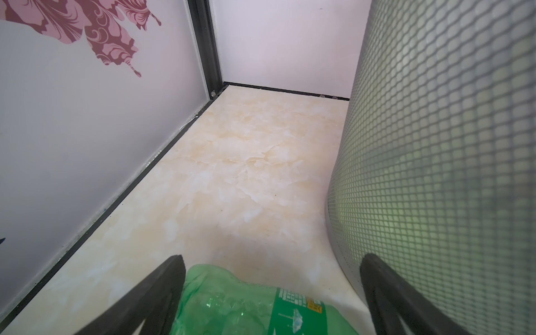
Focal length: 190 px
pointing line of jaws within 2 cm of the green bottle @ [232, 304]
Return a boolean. False
